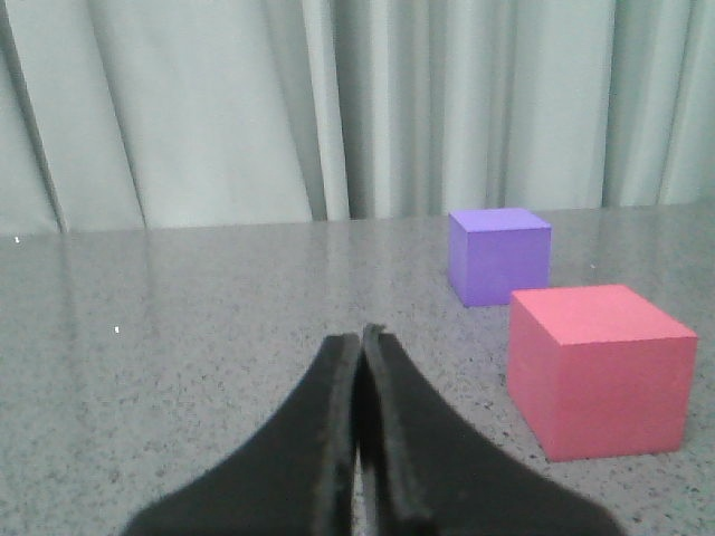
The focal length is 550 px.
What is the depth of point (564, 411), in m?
0.237
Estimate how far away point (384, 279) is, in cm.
46.6
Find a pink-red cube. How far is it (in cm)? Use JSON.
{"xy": [602, 370], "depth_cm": 23.2}
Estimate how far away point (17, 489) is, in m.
0.240
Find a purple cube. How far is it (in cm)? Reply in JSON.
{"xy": [499, 255], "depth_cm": 39.3}
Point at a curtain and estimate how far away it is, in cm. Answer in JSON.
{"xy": [225, 112], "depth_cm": 61.1}
